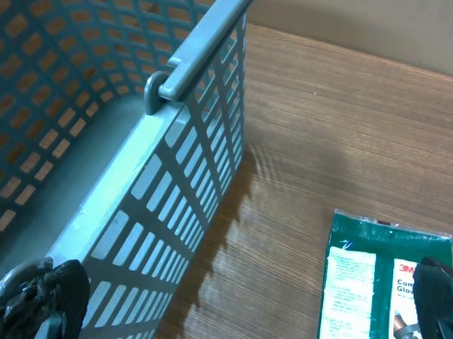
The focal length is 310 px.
> Swinging the camera left or right: which one points it more away from the dark green packet @ <376, 251>?
Left.
> Scanning this image left to right, as in English, would you reach the dark green packet @ <376, 251> before or after the centre?
After.
